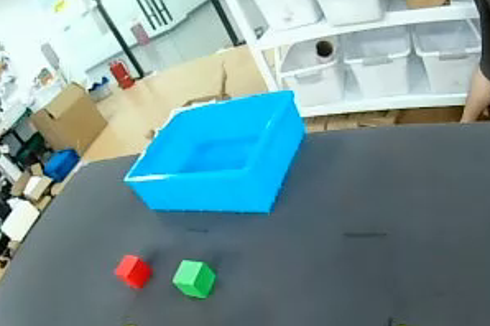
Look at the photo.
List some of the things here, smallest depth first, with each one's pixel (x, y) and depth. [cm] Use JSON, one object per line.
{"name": "green cube", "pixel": [193, 279], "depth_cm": 35.4}
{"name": "red cube", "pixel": [135, 272], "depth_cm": 40.8}
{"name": "blue plastic bin", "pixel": [234, 155], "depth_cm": 53.1}
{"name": "white metal shelf", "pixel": [400, 15], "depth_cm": 113.2}
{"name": "white plastic storage box", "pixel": [449, 51], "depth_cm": 117.9}
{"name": "white plastic storage box", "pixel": [379, 60], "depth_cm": 133.7}
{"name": "white plastic storage box", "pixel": [314, 79], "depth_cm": 152.8}
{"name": "blue plastic bin", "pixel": [61, 163], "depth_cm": 276.0}
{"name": "brown cardboard box", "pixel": [73, 121], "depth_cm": 286.5}

